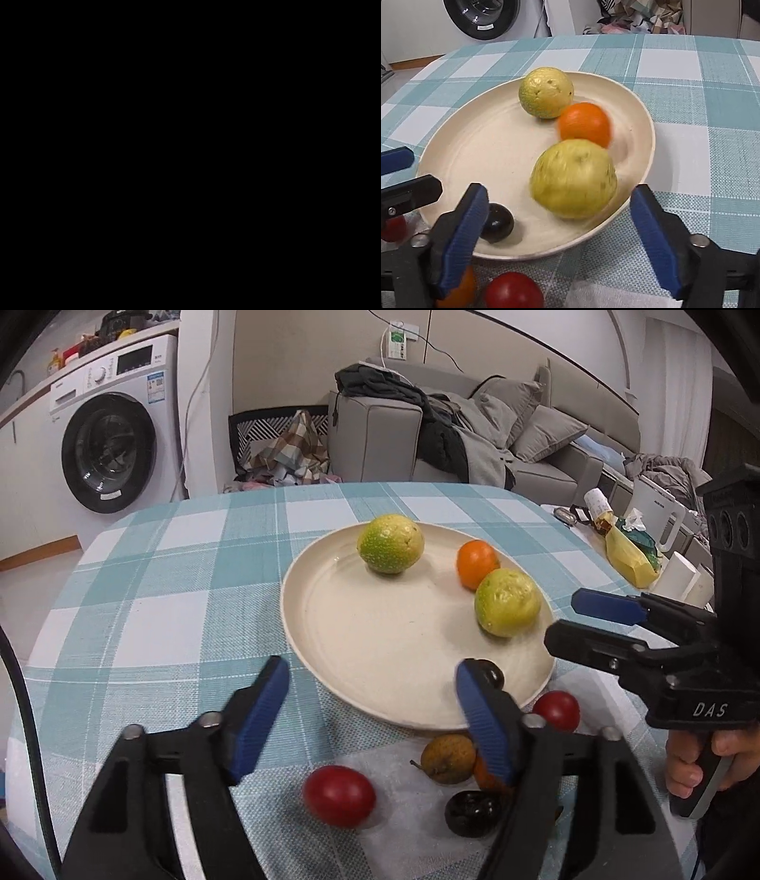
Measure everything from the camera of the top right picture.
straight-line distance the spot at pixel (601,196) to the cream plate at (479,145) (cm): 14.3
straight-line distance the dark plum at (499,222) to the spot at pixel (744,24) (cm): 90.5
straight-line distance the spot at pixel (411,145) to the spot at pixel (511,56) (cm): 21.2
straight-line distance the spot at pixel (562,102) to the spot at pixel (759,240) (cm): 18.9
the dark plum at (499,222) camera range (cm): 15.4
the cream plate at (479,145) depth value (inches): 9.4
